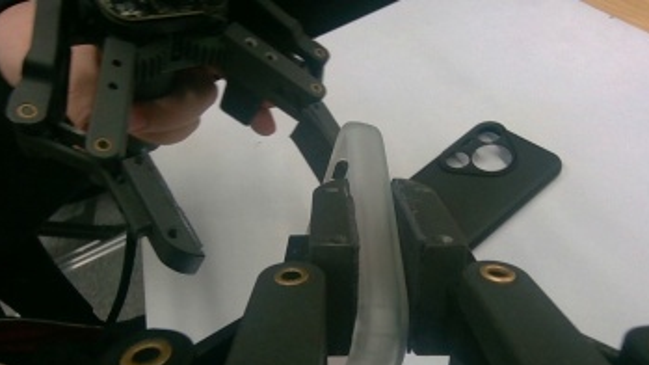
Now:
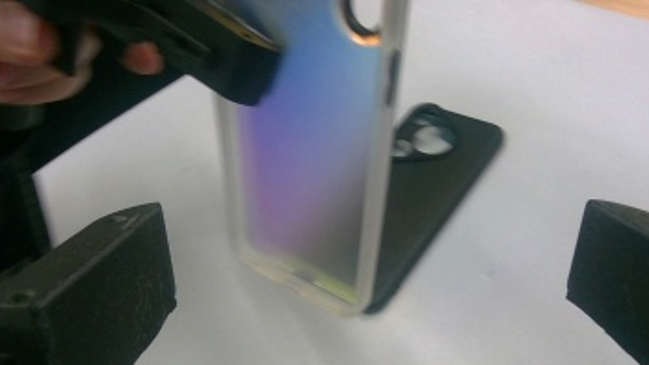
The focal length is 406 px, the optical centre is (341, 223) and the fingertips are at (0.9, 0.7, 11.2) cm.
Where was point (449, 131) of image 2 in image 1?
[507, 151]
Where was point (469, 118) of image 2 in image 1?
[530, 142]
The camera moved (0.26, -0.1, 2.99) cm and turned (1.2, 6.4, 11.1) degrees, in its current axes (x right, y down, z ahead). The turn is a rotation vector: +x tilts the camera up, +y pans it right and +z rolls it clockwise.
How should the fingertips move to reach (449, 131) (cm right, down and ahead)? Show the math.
In image 1: (507, 151)
Lens distortion: small
Corrected for the turn = (507, 151) rotated by (-1.2, -6.4, -11.1) degrees = (441, 137)
Parallax in x = 441 - 449 = -8 px, too small to triangulate
Depth ≈ 29.7 cm
Right of the camera = (x - centre x) * depth / focal length = (449 - 341) * 29.7 / 406 = 7.9 cm
Down from the camera = (y - centre y) * depth / focal length = (131 - 223) * 29.7 / 406 = -6.7 cm
Offset = (right, down, depth) - fingertips = (7.9, -6.7, 29.7) - (0.9, 0.7, 11.2) = (7.0, -7.4, 18.5) cm
Is that point where the fingertips would close? no
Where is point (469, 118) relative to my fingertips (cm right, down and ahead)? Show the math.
In image 1: (530, 142)
Lens distortion: small
Corrected for the turn = (530, 142) rotated by (-1.2, -6.4, -11.1) degrees = (460, 125)
Parallax in x = 460 - 469 = -9 px, too small to triangulate
Depth ≈ 29.7 cm
Right of the camera = (x - centre x) * depth / focal length = (469 - 341) * 29.7 / 406 = 9.4 cm
Down from the camera = (y - centre y) * depth / focal length = (118 - 223) * 29.7 / 406 = -7.7 cm
Offset = (right, down, depth) - fingertips = (9.4, -7.7, 29.7) - (0.9, 0.7, 11.2) = (8.5, -8.4, 18.5) cm
Is that point where the fingertips would close? no
